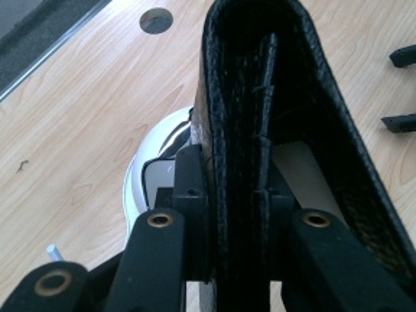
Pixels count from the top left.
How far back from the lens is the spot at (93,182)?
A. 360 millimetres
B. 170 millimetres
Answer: A.
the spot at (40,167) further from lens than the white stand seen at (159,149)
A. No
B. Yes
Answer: B.
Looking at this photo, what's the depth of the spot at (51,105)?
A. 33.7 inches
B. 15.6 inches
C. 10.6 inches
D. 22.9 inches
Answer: B.
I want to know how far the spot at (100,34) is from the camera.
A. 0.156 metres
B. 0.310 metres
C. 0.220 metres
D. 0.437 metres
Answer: D.
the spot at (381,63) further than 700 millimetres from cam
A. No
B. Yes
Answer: A.
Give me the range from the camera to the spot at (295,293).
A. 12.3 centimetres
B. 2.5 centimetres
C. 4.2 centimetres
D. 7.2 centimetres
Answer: D.
